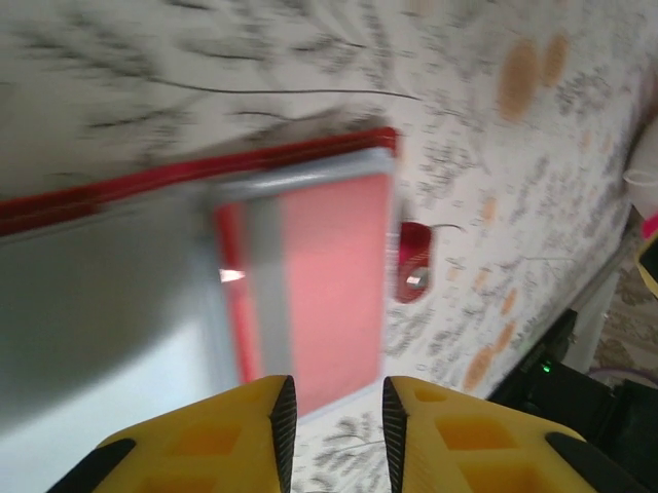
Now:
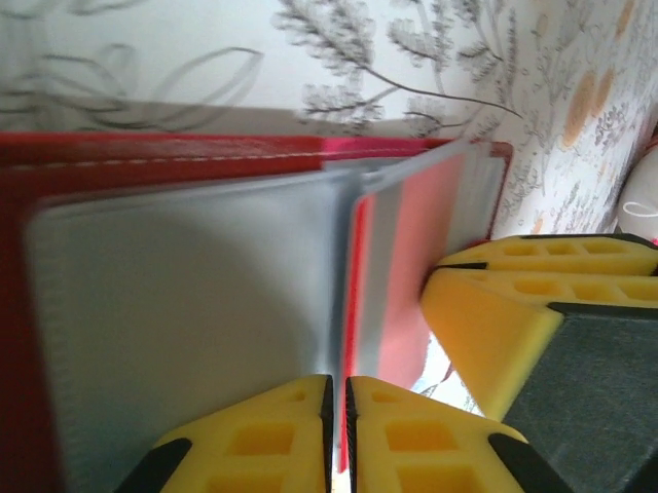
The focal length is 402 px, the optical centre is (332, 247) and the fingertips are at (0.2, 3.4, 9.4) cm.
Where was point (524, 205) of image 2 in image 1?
[458, 186]
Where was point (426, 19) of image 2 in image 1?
[229, 23]
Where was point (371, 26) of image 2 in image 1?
[153, 40]
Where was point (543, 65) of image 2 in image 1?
[436, 44]
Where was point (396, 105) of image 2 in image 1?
[213, 108]
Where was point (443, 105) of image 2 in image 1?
[285, 100]
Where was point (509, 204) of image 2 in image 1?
[430, 187]
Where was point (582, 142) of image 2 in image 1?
[537, 114]
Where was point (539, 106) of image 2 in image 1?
[445, 85]
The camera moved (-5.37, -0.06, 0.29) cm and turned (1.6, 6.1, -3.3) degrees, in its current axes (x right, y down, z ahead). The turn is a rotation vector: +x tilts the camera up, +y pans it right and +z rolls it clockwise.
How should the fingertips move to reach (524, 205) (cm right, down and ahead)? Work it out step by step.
Match in image 1: (458, 186)
Lens distortion: small
Corrected for the turn = (458, 186) rotated by (-1.6, -6.1, 3.3) degrees = (415, 205)
Disparity in x = 415 - 524 = -109 px
Pixels from centre = 415 - 332 = 83 px
Depth = (focal length · move right - pixels from centre · move ahead) / disparity = (402 · (-5.37) - 83 · 0.29) / (-109) = (-2158.74 - 24.07) / (-109) = -2182.81 / (-109) = 20.0 cm
Right of the camera = (x - centre x) · depth / focal length = (524 - 332) · 20.0 / 402 = 9.6 cm
Down from the camera = (y - centre y) · depth / focal length = (205 - 247) · 20.0 / 402 = -2.1 cm
From the fingertips = (right, down, depth) - fingertips = (9.6, -2.1, 20.0) - (0.2, 3.4, 9.4) = (9.4, -5.5, 10.6) cm
Would closing now pinch that exact spot? no
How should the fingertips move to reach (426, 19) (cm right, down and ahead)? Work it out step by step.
Match in image 1: (229, 23)
Lens distortion: small
Corrected for the turn = (229, 23) rotated by (-1.6, -6.1, 3.3) degrees = (197, 24)
Disparity in x = 197 - 426 = -229 px
Pixels from centre = 197 - 332 = -135 px
Depth = (focal length · move right - pixels from centre · move ahead) / disparity = (402 · (-5.37) - (-135) · 0.29) / (-229) = (-2158.74 - (-39.15)) / (-229) = -2119.59 / (-229) = 9.3 cm
Right of the camera = (x - centre x) · depth / focal length = (426 - 332) · 9.3 / 402 = 2.2 cm
Down from the camera = (y - centre y) · depth / focal length = (19 - 247) · 9.3 / 402 = -5.3 cm
From the fingertips = (right, down, depth) - fingertips = (2.2, -5.3, 9.3) - (0.2, 3.4, 9.4) = (2.0, -8.7, -0.1) cm
Would closing now pinch that exact spot? no
